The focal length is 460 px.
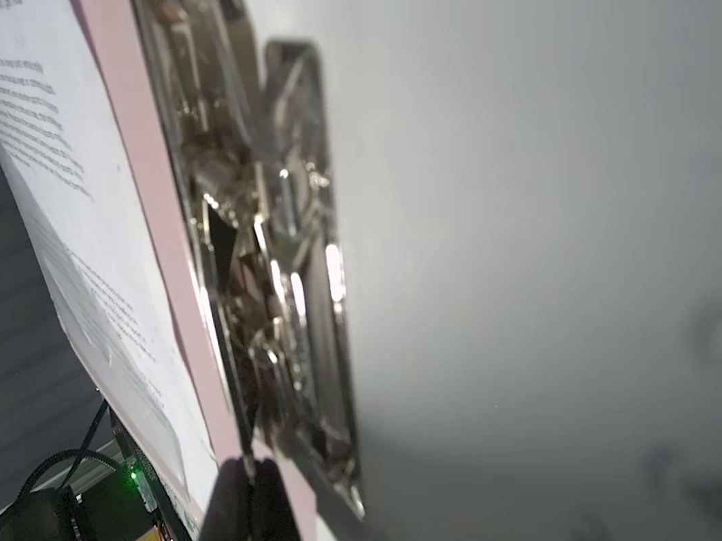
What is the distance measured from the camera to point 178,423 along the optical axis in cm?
17.7

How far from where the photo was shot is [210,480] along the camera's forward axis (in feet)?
0.569

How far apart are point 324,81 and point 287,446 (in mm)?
75

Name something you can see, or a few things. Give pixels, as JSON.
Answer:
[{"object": "metal clip bar", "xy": [259, 221]}]

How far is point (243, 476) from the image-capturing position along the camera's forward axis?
86mm

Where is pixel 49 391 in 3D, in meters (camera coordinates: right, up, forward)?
(-0.473, -0.176, 0.629)

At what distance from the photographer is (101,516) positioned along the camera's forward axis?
15.72 inches

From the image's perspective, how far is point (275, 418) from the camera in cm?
9.6

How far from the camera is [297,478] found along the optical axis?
10.1 cm

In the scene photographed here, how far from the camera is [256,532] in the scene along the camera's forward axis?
0.075 metres

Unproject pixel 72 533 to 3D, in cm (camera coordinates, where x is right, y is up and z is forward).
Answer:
(-25.2, -21.7, 37.5)

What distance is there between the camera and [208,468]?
170 mm
